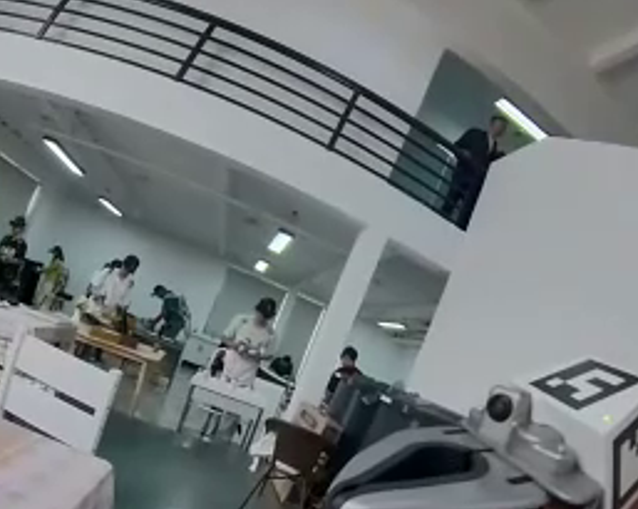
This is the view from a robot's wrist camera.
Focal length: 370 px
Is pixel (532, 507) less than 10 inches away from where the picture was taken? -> yes
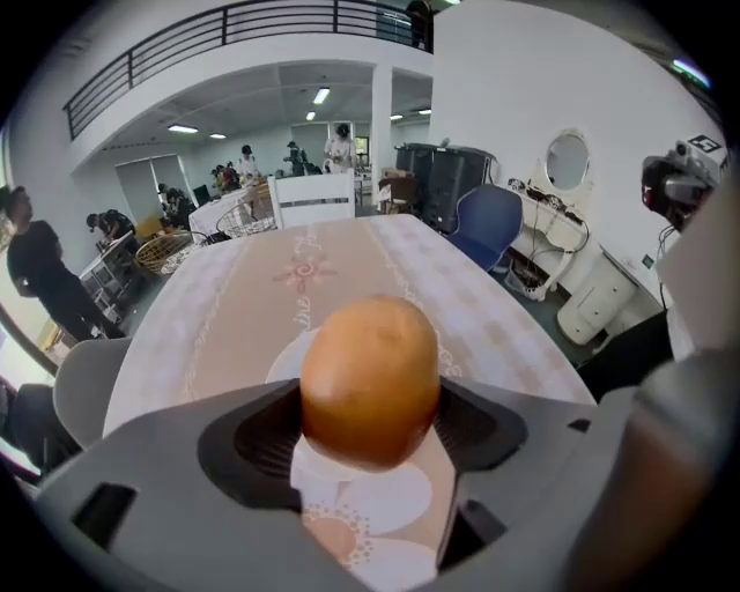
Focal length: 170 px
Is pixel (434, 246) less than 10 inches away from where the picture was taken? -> no
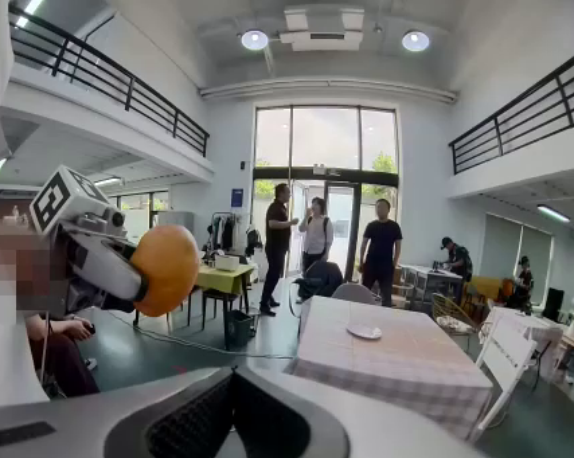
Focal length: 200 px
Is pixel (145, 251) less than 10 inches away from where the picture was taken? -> yes
